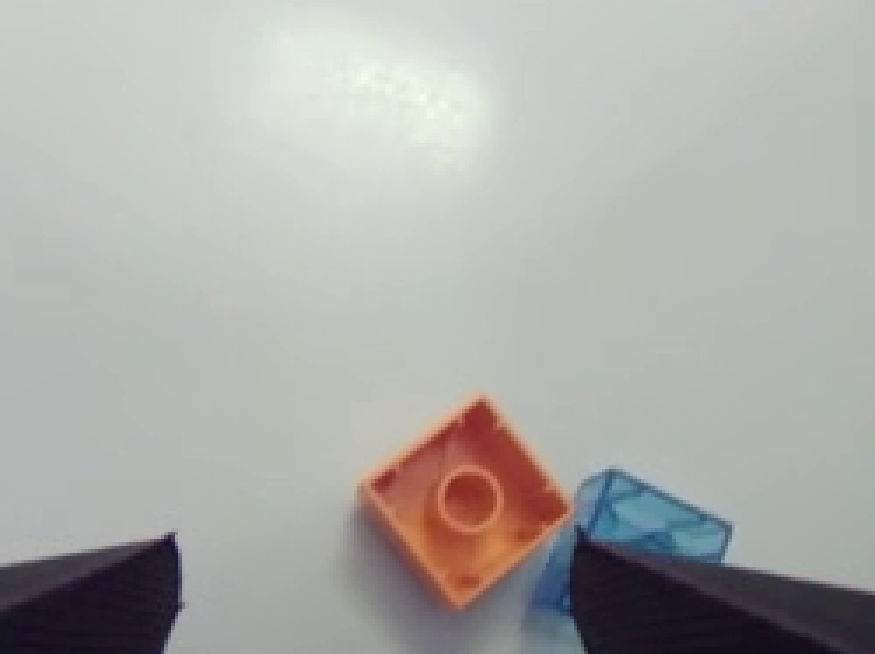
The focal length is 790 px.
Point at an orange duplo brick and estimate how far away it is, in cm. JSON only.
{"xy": [463, 498], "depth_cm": 15.8}
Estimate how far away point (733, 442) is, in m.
0.185
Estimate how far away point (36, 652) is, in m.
0.070
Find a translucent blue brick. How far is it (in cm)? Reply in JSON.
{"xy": [628, 515], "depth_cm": 15.8}
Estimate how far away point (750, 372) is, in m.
0.190
